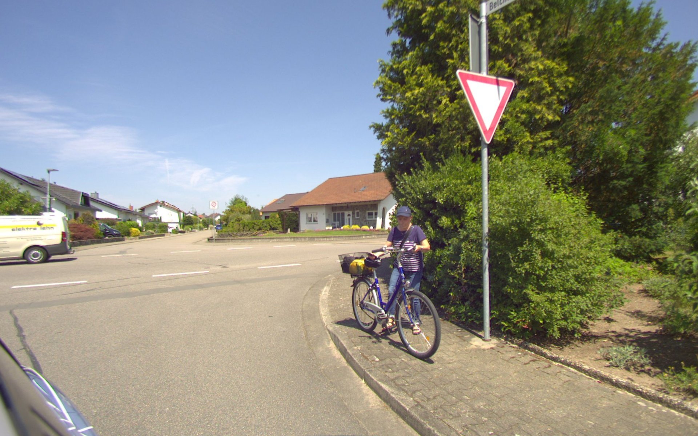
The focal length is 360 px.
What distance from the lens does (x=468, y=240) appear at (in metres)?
5.26

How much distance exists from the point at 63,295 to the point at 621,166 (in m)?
11.8

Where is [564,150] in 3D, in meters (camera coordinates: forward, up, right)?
(6.48, 1.15, 3.95)

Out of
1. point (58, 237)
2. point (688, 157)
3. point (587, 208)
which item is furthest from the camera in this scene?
point (58, 237)

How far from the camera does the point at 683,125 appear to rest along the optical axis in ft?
23.9

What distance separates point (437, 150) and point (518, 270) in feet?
11.2

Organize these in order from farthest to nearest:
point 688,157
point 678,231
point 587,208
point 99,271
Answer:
point 99,271 → point 688,157 → point 678,231 → point 587,208

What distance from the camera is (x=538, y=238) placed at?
12.3 feet

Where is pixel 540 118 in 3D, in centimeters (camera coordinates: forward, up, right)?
(675, 178, 365)

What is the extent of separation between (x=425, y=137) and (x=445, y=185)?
178cm

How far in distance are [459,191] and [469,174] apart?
0.54m

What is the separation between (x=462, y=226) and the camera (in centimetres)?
567

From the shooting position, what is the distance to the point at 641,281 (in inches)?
148

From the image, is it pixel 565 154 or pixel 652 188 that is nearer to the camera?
pixel 565 154

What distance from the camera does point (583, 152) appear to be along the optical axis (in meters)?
7.44

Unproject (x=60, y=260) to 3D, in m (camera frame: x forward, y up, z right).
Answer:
(14.33, -1.68, -11.18)

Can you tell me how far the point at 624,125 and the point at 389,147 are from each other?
4.50 meters

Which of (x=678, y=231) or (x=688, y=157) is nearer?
(x=678, y=231)

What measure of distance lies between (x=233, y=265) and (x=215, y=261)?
192 centimetres

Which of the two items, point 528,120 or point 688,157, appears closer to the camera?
point 528,120

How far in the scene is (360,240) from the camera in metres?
29.4

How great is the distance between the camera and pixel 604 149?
6706 mm

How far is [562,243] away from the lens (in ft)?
12.0
